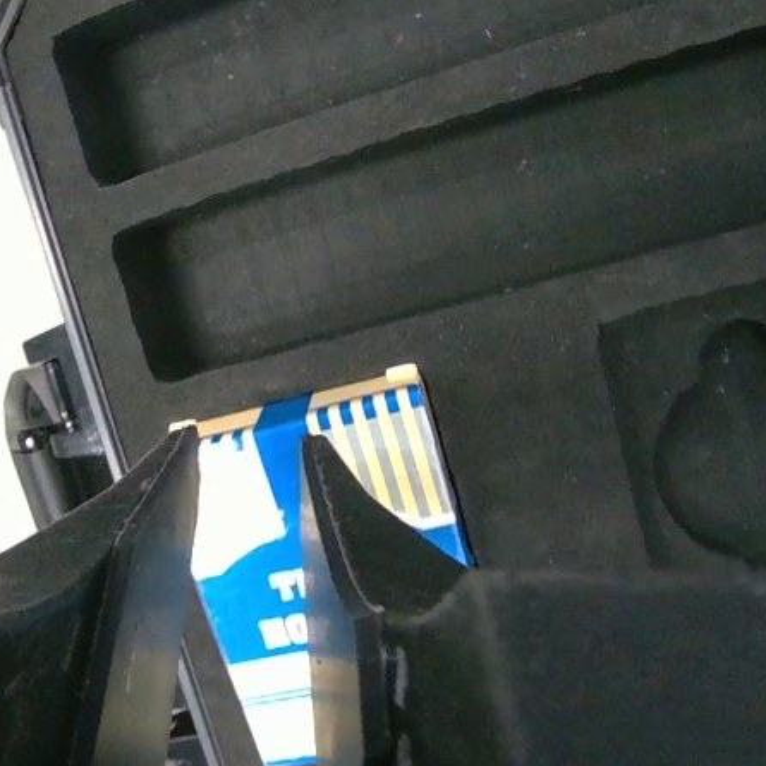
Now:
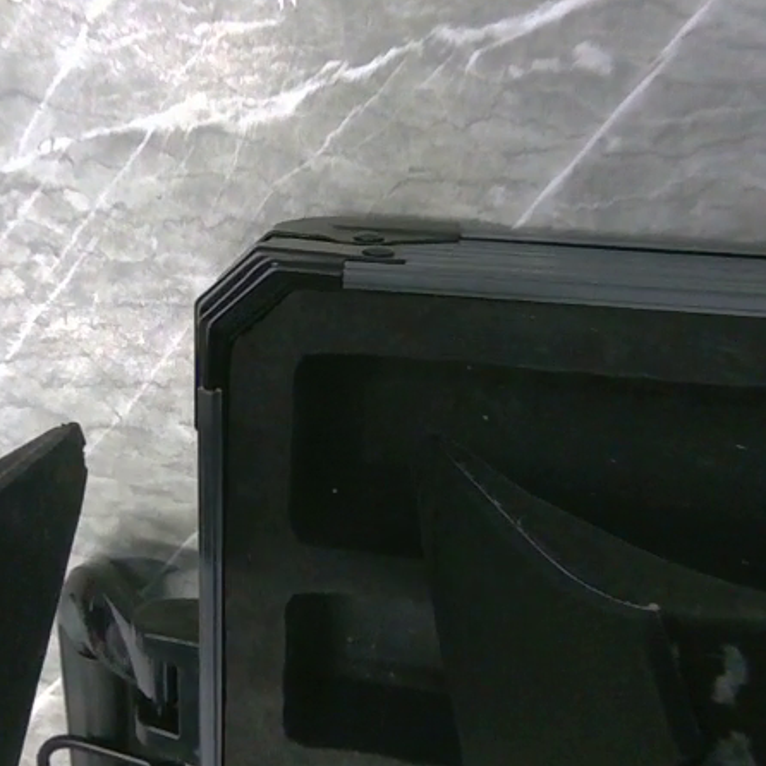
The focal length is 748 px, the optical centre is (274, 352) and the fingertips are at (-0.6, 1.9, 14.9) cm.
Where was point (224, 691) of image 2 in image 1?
[93, 350]
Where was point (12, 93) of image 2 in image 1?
out of view
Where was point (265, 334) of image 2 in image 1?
[22, 31]
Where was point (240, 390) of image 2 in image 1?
[21, 81]
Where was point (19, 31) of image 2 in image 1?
out of view
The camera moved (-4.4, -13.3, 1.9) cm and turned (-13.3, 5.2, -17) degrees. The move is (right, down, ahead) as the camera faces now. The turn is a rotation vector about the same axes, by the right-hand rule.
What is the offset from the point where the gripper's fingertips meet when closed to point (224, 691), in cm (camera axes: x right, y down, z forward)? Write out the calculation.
Match in image 1: (93, 350)
Lens distortion: small
Without the rotation = (93, 350) rotated by (13.3, -5.2, 17) degrees = (48, 105)
Shift in y = 105 - 691 = -586 px
Pixels from centre = 105 - 352 = -247 px
Depth = (focal length · move down - pixels from centre · move ahead) / shift = (748 · (-13.3) - (-247) · 1.9) / (-586) = (-9948.4 - (-469.3)) / (-586) = -9479.1 / (-586) = 16.2 cm
Right of the camera = (x - centre x) · depth / focal length = (224 - 274) · 16.2 / 748 = -1.1 cm
Down from the camera = (y - centre y) · depth / focal length = (691 - 352) · 16.2 / 748 = 7.3 cm
Offset = (right, down, depth) - fingertips = (-1.1, 7.3, 16.2) - (-0.6, 1.9, 14.9) = (-0.5, 5.4, 1.3) cm
Between the fingers? no
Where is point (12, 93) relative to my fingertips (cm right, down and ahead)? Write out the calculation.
Match in image 1: out of view, so can't triangulate
Depth ≈ 18.2 cm
Right of the camera = (x - centre x) · depth / focal length = (12 - 274) · 18.2 / 748 = -6.4 cm
Down from the camera = (y - centre y) · depth / focal length = (93 - 352) · 18.2 / 748 = -6.3 cm
Offset = (right, down, depth) - fingertips = (-6.4, -6.3, 18.2) - (-0.6, 1.9, 14.9) = (-5.8, -8.2, 3.3) cm
Between the fingers? no
